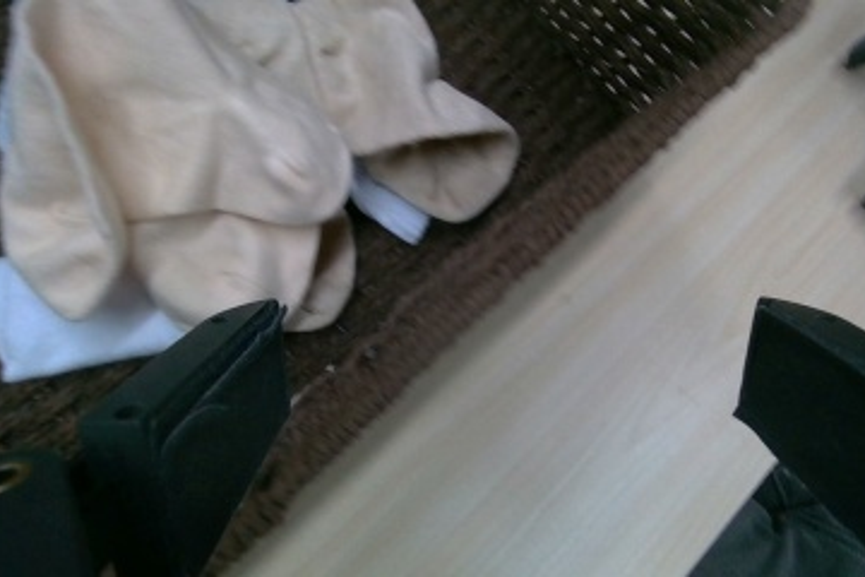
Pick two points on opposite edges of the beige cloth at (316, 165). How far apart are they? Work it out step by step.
Real size ≈ 19.5 cm
Endpoints: (1, 165), (515, 165)
Size in pixels = 515 − 1 = 514 px
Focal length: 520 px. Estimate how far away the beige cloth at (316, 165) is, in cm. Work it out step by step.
Distance from the camera = focal length × real size ÷ size in pixels = 520 × 19.5 ÷ 514 = 19.7 cm
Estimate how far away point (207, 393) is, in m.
0.068
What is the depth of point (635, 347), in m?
0.280
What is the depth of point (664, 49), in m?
0.230
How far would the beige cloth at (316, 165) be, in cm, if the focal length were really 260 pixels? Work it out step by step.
Distance from the camera = focal length × real size ÷ size in pixels = 260 × 19.5 ÷ 514 = 9.9 cm
